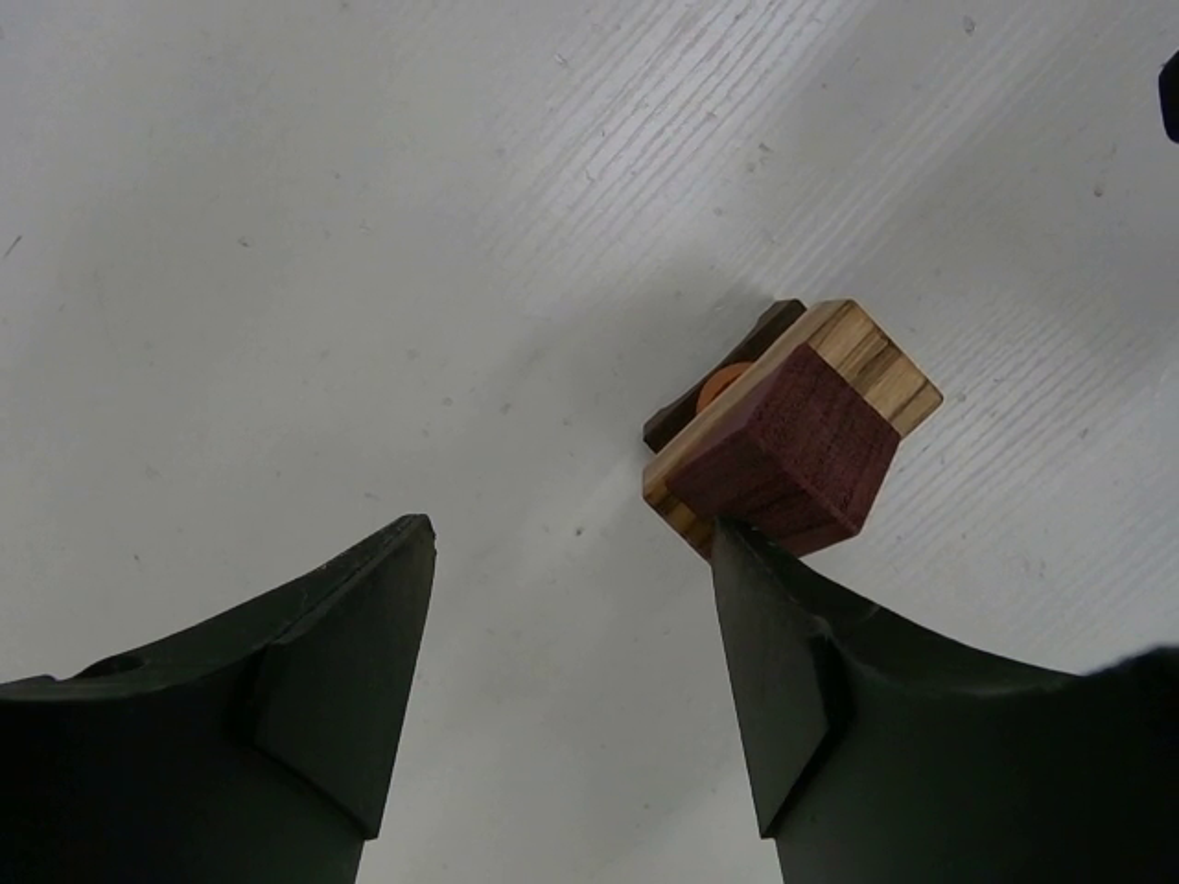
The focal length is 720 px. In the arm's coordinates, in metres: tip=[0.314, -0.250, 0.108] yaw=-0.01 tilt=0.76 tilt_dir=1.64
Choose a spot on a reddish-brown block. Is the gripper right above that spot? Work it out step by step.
Reddish-brown block: pixel (793, 465)
Where the gripper would land: (598, 465)
Gap right in the picture: about 0.043 m
Gap up in the picture: about 0.016 m
Picture right, in the arm's axes = (cos(yaw), sin(yaw)) = (cos(-0.01), sin(-0.01)) = (1.000, -0.010)
Picture up, in the arm's axes = (-sin(yaw), cos(yaw)) = (0.010, 1.000)
Move = gap right * picture right + gap up * picture up = 0.043 * (1.000, -0.010) + 0.016 * (0.010, 1.000) = (0.043, 0.016) m
Goal = tip + move = (0.314, -0.250) + (0.043, 0.016) = (0.357, -0.234) m
Length of the move = sqrt(0.043^2 + 0.016^2) = 0.046 m
Lined up (within 0.02 m)? 0.046 >= 0.02, so no
